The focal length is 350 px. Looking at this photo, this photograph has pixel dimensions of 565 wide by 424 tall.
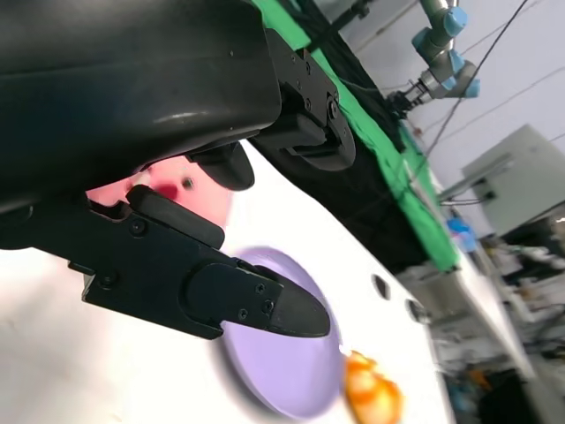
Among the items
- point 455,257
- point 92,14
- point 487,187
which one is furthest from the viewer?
point 487,187

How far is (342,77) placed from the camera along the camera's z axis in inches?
41.95

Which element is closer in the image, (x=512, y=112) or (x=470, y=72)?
(x=470, y=72)

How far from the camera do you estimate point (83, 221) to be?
0.077 meters

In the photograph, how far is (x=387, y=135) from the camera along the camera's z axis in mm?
1183

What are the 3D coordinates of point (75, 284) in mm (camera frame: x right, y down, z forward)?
(-161, 56, 264)

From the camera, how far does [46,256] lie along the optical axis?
0.259 m

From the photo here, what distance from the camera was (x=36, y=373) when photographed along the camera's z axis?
218 millimetres

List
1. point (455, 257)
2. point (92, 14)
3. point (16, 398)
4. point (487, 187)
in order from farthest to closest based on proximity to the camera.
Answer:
point (487, 187) > point (455, 257) > point (16, 398) > point (92, 14)

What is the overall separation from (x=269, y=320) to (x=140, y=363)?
21.7cm

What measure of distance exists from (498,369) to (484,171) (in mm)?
1304

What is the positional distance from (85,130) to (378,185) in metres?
0.960

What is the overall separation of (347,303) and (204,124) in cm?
55.9

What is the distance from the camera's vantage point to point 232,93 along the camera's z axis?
0.080 m

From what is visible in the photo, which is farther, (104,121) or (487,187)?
(487,187)

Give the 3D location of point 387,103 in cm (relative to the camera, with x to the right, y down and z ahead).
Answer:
(39.2, -42.2, 135.9)

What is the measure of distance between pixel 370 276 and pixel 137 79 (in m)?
0.714

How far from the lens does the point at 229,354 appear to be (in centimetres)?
34.5

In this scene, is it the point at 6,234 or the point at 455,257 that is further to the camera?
the point at 455,257

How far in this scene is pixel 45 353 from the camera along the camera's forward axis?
226 millimetres

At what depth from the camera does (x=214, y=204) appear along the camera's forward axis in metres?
0.323

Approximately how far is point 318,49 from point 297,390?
2.873ft

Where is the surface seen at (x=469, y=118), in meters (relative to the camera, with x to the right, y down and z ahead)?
(1.002, -0.514, 1.915)
